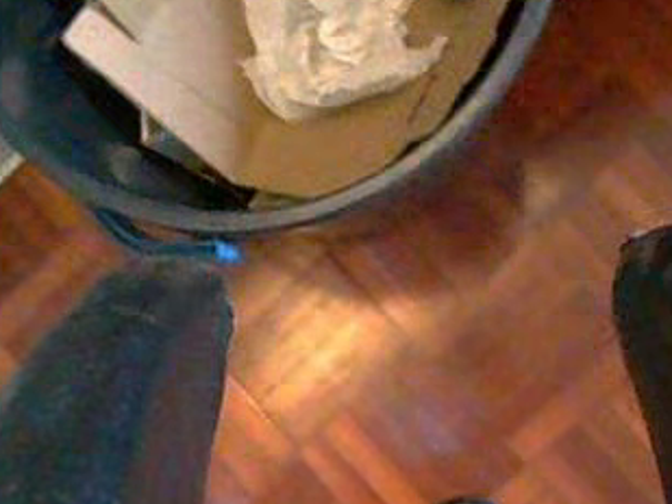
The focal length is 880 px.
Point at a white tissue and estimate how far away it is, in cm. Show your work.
Position in the image: (329, 24)
Edges: (244, 63), (409, 1)
Size in pixels = sqrt((409 - 244)**2 + (63 - 1)**2) = 176 px
Real size ~ 10.5 cm
Depth = focal length * real size / size in pixels = 880 * 10.5 / 176 = 52.5 cm
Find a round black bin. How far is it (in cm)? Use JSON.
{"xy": [51, 122], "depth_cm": 47.4}
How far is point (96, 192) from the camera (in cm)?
40.3
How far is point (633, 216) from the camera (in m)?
0.651
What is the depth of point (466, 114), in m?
0.402
